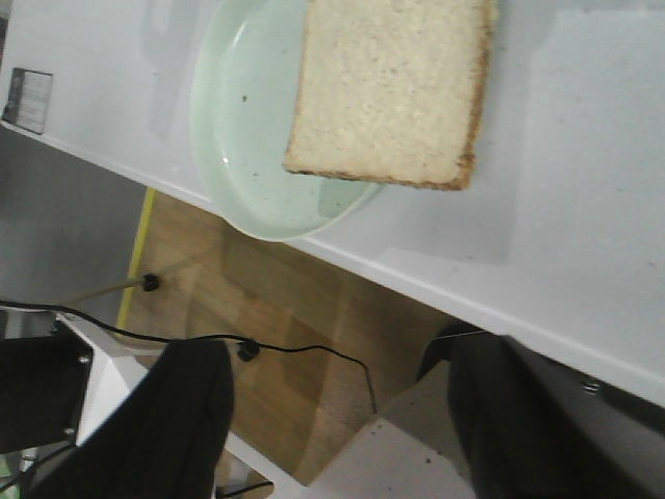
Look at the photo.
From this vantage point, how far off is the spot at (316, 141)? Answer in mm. 272 millimetres.
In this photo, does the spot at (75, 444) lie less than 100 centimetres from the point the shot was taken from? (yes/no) Yes.
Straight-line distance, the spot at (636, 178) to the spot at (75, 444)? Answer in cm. 50.3 centimetres.
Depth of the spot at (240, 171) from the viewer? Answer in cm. 35.4 centimetres.
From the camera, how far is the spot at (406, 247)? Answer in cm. 27.0 centimetres.
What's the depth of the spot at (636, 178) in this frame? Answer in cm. 20.7 centimetres.
